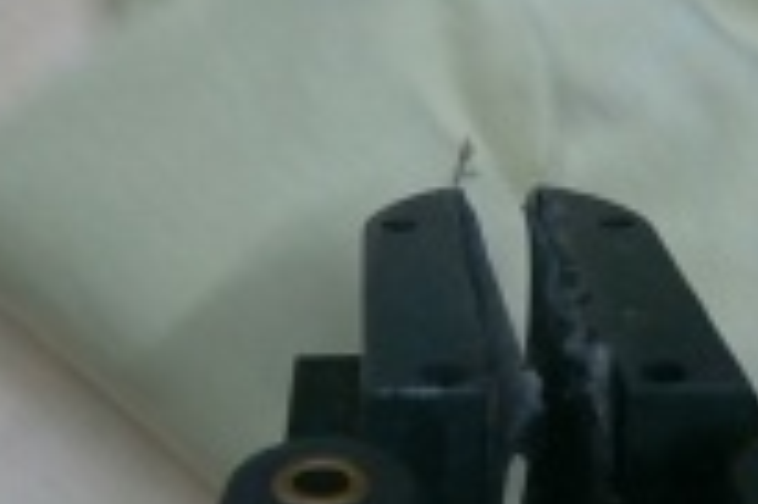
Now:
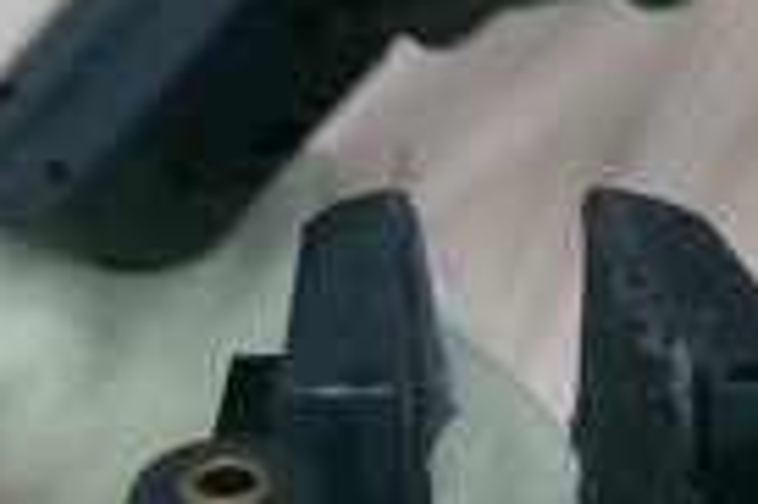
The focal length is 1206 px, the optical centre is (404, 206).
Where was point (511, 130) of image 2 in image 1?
out of view
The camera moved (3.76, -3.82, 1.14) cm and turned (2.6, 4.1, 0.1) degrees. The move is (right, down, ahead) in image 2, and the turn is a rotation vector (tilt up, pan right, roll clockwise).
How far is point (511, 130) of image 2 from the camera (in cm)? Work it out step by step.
In image 1: out of view, so can't triangulate
Depth ≈ 18.8 cm
